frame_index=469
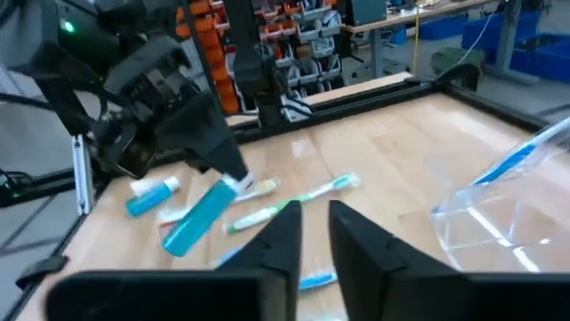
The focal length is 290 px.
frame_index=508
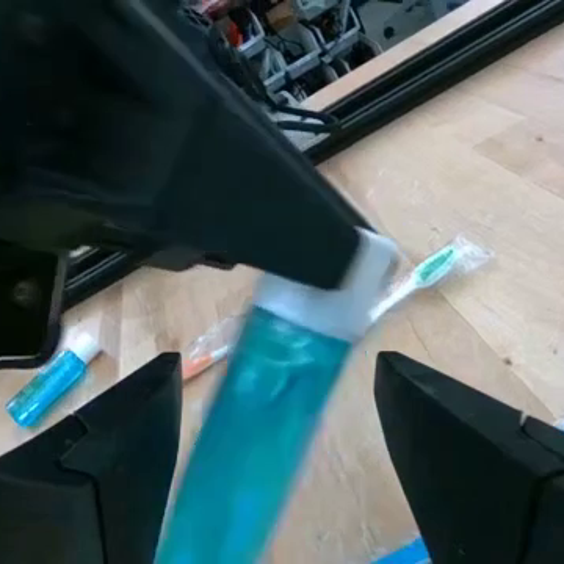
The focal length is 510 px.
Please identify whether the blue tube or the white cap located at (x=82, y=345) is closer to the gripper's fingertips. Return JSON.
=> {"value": "blue tube"}
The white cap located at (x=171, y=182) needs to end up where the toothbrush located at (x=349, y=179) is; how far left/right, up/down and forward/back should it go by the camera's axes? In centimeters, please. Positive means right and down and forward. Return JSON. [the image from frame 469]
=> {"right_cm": 29.1, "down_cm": -1.0, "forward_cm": -8.0}
